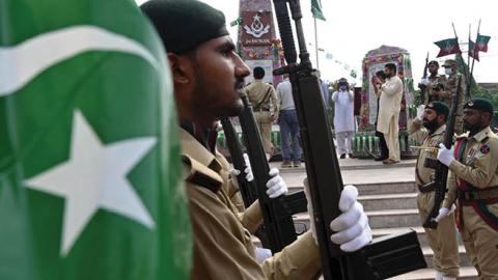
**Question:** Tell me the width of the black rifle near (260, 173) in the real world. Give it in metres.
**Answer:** I'd put it at 0.20m.

